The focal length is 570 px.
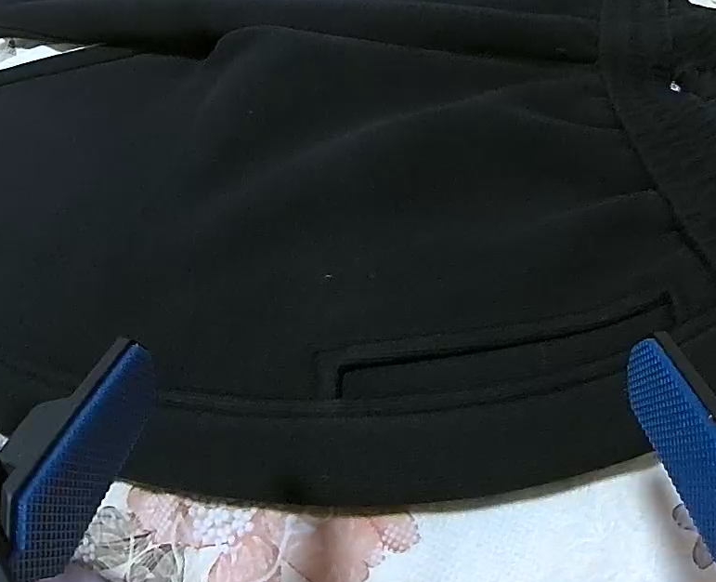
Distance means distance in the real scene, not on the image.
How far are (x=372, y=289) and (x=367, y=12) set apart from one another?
0.184 metres

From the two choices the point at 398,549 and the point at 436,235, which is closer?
the point at 398,549

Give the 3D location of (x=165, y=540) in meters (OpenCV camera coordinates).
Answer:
(-0.062, 0.083, 0.167)

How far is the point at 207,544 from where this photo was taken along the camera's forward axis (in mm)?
166

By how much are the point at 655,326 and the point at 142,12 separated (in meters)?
0.355

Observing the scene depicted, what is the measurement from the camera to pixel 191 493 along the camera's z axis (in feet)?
0.575

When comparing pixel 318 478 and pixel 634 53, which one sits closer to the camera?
pixel 318 478

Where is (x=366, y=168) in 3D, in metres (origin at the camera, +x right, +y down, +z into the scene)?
(0.003, -0.050, 0.231)

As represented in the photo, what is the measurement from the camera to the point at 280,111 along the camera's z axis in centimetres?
25.6

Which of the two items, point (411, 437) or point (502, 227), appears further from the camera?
point (502, 227)

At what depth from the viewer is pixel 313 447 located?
0.170m

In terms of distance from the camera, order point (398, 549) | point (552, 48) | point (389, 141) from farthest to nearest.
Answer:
point (552, 48)
point (389, 141)
point (398, 549)

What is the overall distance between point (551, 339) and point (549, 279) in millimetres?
24

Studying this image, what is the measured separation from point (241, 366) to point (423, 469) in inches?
2.67

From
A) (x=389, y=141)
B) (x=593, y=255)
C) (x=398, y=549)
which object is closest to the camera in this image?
(x=398, y=549)

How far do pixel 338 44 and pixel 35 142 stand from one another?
18.5cm

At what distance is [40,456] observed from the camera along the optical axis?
0.073 metres

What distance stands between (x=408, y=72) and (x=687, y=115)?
0.137m

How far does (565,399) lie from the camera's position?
16.6 centimetres

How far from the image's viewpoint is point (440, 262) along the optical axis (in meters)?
0.201

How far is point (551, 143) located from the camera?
0.226 metres

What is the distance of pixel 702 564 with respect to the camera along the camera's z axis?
5.35 inches

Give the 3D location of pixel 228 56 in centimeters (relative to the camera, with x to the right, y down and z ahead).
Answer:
(-7.2, -12.5, 28.8)
